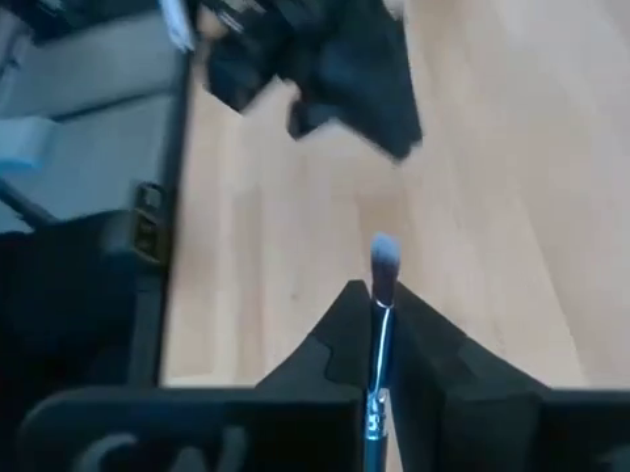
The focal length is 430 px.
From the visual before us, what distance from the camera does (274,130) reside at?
48.8 cm

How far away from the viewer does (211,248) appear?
1.422 ft

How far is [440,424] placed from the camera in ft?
0.203

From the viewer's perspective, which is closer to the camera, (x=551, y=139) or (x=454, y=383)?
(x=454, y=383)

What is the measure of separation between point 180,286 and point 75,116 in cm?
214.2

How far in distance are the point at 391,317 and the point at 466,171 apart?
0.337m

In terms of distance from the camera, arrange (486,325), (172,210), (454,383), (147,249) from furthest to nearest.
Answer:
(172,210), (147,249), (486,325), (454,383)

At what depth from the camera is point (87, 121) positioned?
211.7 cm

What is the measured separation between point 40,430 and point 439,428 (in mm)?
51

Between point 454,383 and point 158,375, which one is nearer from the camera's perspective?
point 454,383

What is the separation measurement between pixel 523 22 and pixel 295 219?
13.28 inches

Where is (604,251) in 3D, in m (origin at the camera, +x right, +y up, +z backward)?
(0.228, -0.012, -0.322)

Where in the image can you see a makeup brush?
(378, 329)

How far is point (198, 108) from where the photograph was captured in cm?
54.8

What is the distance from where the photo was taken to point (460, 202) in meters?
0.379

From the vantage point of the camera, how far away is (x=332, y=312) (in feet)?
0.281

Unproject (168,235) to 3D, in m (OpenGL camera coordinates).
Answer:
(-0.153, 0.001, -0.457)

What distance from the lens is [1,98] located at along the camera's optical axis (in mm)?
2459
